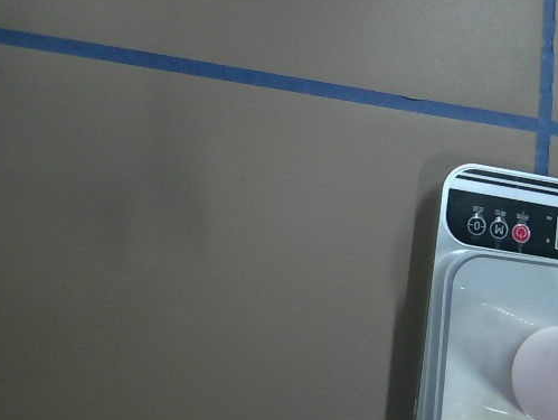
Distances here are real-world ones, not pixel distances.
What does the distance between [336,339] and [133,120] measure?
0.614ft

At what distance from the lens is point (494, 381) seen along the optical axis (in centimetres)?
29.1

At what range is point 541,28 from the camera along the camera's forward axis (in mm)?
357

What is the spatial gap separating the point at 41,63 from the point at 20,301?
0.147 metres

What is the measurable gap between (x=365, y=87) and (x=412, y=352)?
175 mm

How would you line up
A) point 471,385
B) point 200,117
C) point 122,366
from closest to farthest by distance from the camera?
point 471,385, point 122,366, point 200,117

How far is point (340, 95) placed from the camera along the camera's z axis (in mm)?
343

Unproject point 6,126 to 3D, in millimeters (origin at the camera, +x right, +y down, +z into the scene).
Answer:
(-166, -51, 328)

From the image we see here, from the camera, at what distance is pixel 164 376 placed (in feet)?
1.037

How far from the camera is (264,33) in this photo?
0.345m

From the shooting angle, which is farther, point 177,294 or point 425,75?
point 425,75

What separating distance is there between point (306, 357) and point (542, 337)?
0.447 feet

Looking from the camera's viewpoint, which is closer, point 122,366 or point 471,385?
point 471,385

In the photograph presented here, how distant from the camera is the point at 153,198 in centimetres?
32.8

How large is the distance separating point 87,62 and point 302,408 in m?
0.254

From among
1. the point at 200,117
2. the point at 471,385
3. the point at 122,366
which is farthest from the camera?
the point at 200,117

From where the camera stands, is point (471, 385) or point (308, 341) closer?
point (471, 385)

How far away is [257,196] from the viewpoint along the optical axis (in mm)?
332

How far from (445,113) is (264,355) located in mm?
198

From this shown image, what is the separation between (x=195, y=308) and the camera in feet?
1.056

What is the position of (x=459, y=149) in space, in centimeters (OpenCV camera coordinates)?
(12.1, -4.1, 34.4)

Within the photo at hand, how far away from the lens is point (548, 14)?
0.359m

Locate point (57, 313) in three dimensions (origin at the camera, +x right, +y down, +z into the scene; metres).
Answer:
(-0.131, 0.061, 0.317)
